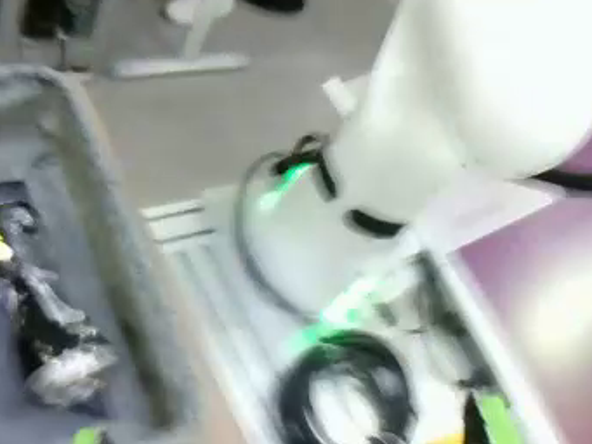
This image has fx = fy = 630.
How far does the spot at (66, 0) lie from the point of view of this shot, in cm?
163.7cm.
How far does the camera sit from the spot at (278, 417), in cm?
57.2cm.
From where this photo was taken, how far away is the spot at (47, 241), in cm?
41.7cm.
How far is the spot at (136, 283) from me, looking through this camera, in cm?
36.3cm.
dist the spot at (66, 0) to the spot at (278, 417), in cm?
148.4cm.
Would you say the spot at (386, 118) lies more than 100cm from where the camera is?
No.
